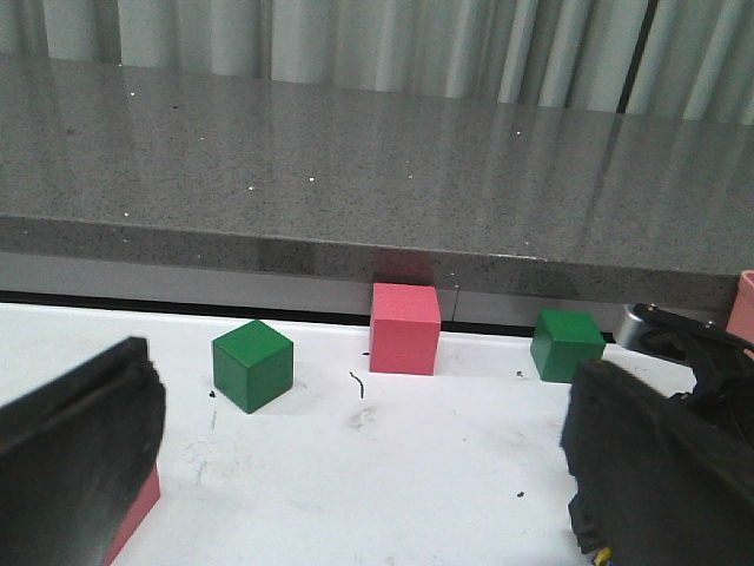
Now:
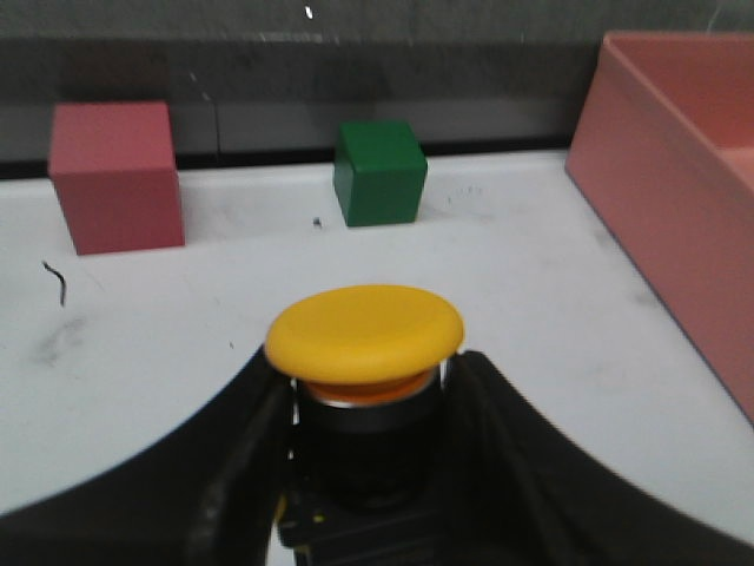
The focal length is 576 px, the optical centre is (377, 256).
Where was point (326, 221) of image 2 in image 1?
[526, 373]
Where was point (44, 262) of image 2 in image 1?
[350, 372]
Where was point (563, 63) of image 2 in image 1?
[711, 287]
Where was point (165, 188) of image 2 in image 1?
[432, 336]
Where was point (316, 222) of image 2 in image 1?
[518, 373]
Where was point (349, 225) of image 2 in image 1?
[542, 378]
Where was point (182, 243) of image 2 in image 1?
[431, 374]
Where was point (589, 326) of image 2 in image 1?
hidden
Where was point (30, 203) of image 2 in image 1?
[342, 337]
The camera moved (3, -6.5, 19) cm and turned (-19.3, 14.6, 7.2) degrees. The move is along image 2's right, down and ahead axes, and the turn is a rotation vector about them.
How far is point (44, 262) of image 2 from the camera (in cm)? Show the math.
Same point in image 1: (350, 372)
Lens distortion: small
Corrected for the turn = (350, 372) rotated by (19.3, -14.6, -7.2) degrees = (201, 188)
Shift in x = 201 − 44 = 157 px
Pixels from centre = 201 − 377 = -176 px
Depth = (focal length × move right − pixels from centre × move ahead) ÷ shift = (576 × 3 − (-176) × 19) ÷ 157 = (1728 − (-3344)) ÷ 157 = 5072 ÷ 157 = 32.3 cm
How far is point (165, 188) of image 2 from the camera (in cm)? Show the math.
Same point in image 1: (432, 336)
Lens distortion: small
Corrected for the turn = (432, 336) rotated by (19.3, -14.6, -7.2) degrees = (280, 141)
Shift in x = 280 − 165 = 115 px
Pixels from centre = 280 − 377 = -97 px
Depth = (focal length × move right − pixels from centre × move ahead) ÷ shift = (576 × 3 − (-97) × 19) ÷ 115 = (1728 − (-1843)) ÷ 115 = 3571 ÷ 115 = 31.1 cm
